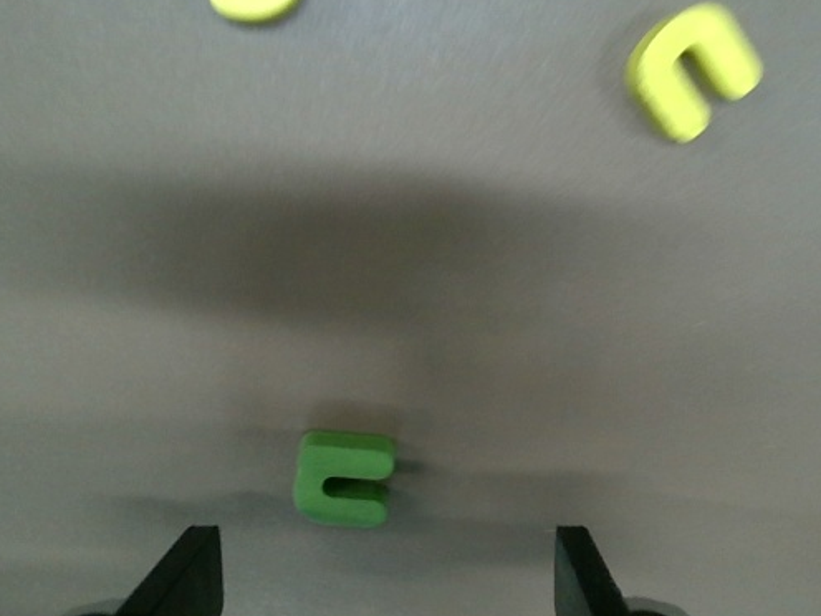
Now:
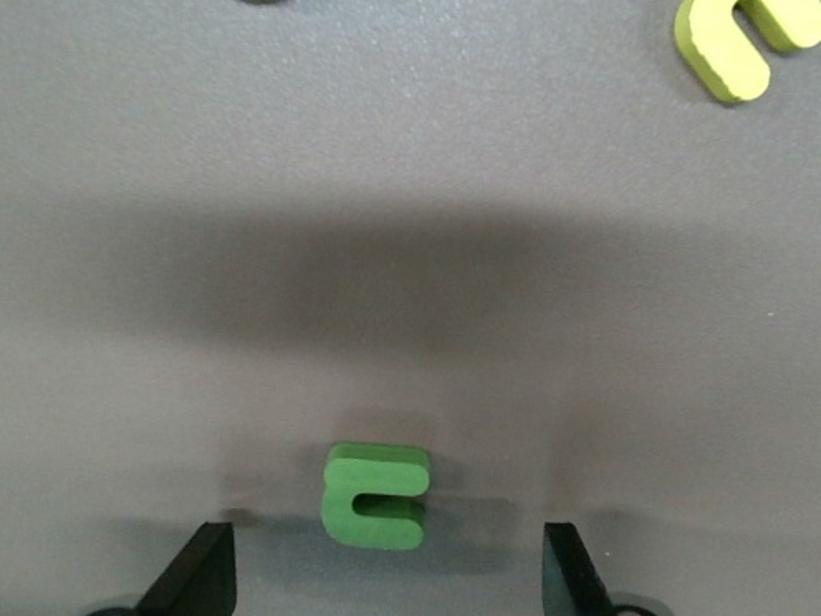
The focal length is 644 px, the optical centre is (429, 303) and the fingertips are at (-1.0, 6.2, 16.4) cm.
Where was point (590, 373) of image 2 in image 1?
[545, 353]
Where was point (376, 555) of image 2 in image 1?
[343, 531]
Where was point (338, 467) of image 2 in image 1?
[310, 453]
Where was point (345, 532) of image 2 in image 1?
[315, 512]
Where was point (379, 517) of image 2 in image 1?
[347, 498]
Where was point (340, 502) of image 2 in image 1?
[311, 485]
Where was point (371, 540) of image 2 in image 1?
[339, 519]
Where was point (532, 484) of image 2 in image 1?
[491, 458]
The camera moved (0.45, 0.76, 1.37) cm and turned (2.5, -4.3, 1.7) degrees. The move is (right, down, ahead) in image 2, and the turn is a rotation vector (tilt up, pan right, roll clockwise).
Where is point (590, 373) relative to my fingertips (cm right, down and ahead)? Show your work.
Same point in image 1: (545, 353)
Lens distortion: small
Corrected for the turn = (545, 353) rotated by (-2.5, 4.3, -1.7) degrees = (598, 378)
Disparity in x = 598 − 590 = 8 px, too small to triangulate
Depth ≈ 14.8 cm
Right of the camera = (x − centre x) × depth / focal length = (590 − 429) × 14.8 / 644 = 3.7 cm
Down from the camera = (y − centre y) × depth / focal length = (373 − 303) × 14.8 / 644 = 1.6 cm
From the fingertips = (right, down, depth) − fingertips = (3.7, 1.6, 14.8) − (-1.0, 6.2, 16.4) = (4.7, -4.6, -1.6) cm
Would closing now pinch that exact spot? no
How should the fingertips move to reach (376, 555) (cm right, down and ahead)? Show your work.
Same point in image 1: (343, 531)
Lens distortion: small
Corrected for the turn = (343, 531) rotated by (-2.5, 4.3, -1.7) degrees = (398, 563)
Disparity in x = 398 − 376 = 22 px
Pixels from centre = 398 − 429 = -31 px
Depth = (focal length × move right − pixels from centre × move ahead) / disparity = (644 × 0.45 − (-31) × 1.37) / 22 = (289.8 − (-42.47)) / 22 = 332.27 / 22 = 15.1 cm
Right of the camera = (x − centre x) × depth / focal length = (376 − 429) × 15.1 / 644 = -1.2 cm
Down from the camera = (y − centre y) × depth / focal length = (555 − 303) × 15.1 / 644 = 5.9 cm
From the fingertips = (right, down, depth) − fingertips = (-1.2, 5.9, 15.1) − (-1.0, 6.2, 16.4) = (-0.2, -0.3, -1.3) cm
Would closing now pinch that exact spot? yes
